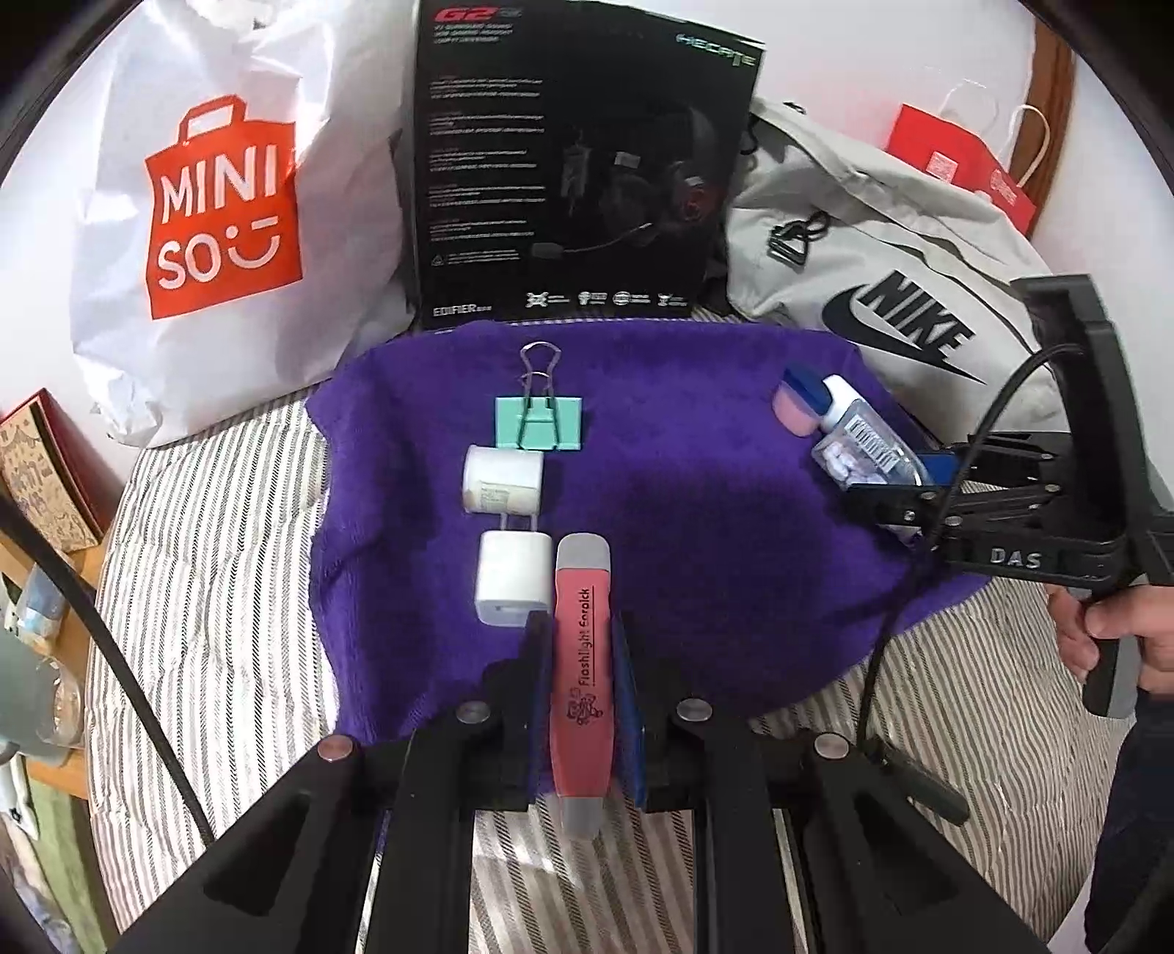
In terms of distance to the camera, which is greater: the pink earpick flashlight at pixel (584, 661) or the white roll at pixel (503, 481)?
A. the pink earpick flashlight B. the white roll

B

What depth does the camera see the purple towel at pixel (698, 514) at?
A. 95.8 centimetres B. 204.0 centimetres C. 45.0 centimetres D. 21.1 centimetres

D

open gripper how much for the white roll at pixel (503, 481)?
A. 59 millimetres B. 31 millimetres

B

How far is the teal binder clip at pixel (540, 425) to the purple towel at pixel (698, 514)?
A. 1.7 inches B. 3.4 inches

B

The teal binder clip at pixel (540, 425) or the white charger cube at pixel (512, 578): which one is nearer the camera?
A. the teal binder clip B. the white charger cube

B

